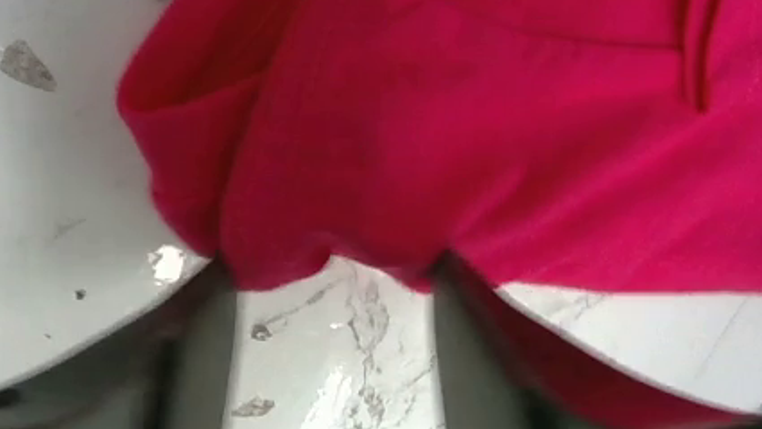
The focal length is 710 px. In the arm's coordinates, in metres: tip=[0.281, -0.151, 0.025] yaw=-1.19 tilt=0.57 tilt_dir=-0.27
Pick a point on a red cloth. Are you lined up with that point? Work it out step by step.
Red cloth: at (558, 20)
Spot straight below the gripper: (326, 260)
Error right in the image ≈ 0.056 m
Error up in the image ≈ 0.046 m
Image right, in the arm's axes = (cos(yaw), sin(yaw)) = (cos(-1.19), sin(-1.19)) = (0.372, -0.928)
Image up, in the arm's axes = (-sin(yaw), cos(yaw)) = (0.928, 0.372)
Move = error right × image right + error up × image up = 0.056 × (0.372, -0.928) + 0.046 × (0.928, 0.372) = (0.064, -0.035) m
Goal = tip + move = (0.281, -0.151) + (0.064, -0.035) = (0.345, -0.186) m
Distance to move = √(0.064² + (-0.035)²) = 0.073 m
Lined up (within 0.02 m)? 0.073 ≥ 0.02, so no
